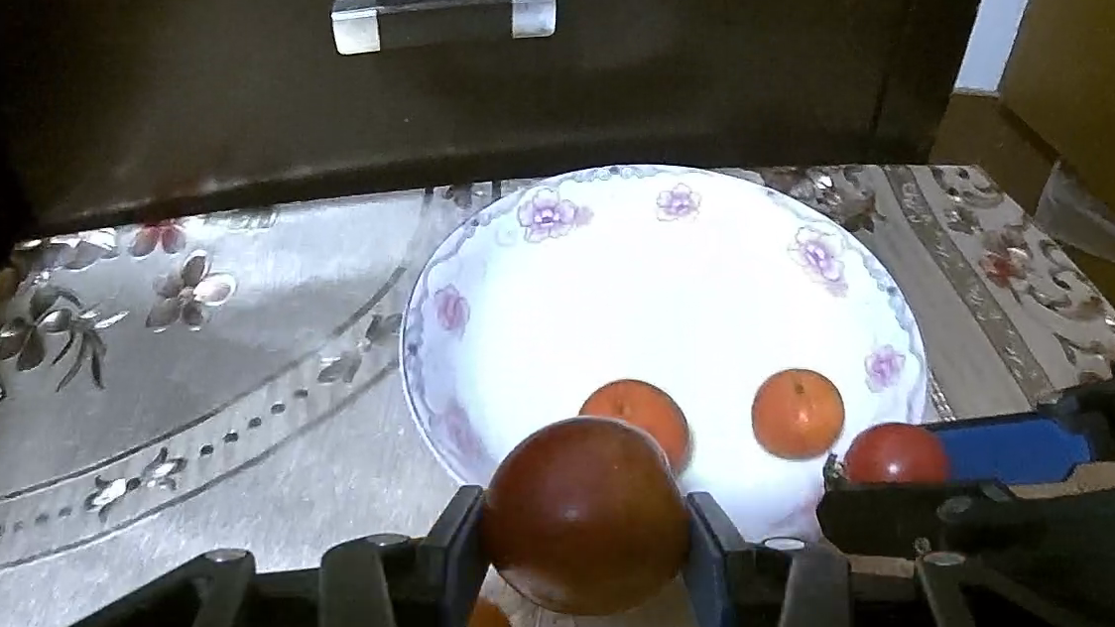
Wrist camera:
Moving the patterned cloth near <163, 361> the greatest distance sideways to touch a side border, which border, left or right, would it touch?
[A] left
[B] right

[B] right

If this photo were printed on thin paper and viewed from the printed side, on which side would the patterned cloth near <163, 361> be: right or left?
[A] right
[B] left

[B] left

